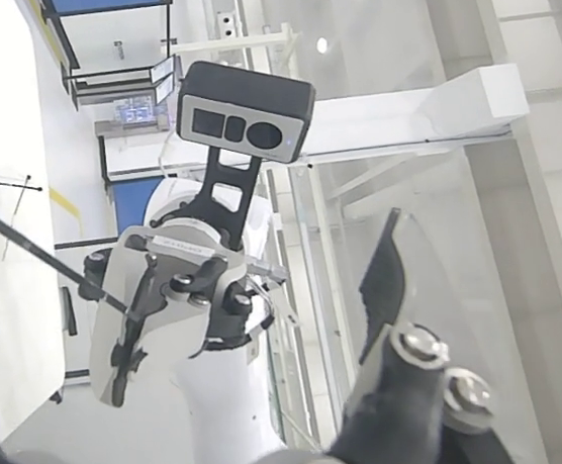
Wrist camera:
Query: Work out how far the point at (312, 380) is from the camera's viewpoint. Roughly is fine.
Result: 603 cm
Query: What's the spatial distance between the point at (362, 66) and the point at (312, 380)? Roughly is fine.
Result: 370 cm
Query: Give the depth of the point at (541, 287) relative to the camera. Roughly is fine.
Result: 391 cm
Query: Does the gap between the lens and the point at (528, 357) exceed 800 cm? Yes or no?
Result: No
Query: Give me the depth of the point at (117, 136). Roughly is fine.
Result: 452 cm
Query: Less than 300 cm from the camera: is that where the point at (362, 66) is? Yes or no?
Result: No
